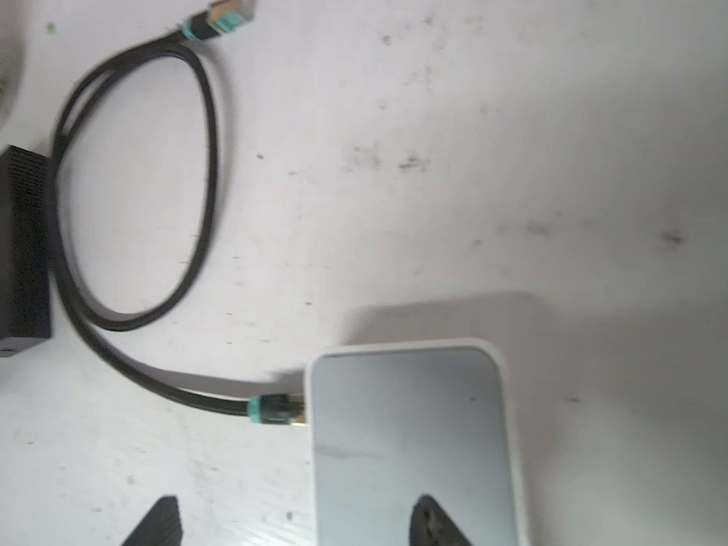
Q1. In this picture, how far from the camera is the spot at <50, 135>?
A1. Roughly 29.4 cm.

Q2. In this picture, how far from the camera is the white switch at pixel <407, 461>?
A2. Roughly 13.1 cm.

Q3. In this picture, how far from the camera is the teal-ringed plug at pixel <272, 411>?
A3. Roughly 16.1 cm.

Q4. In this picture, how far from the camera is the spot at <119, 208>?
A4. Roughly 24.3 cm.

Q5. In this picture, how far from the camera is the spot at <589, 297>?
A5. Roughly 14.0 cm.

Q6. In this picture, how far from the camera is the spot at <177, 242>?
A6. Roughly 21.6 cm.

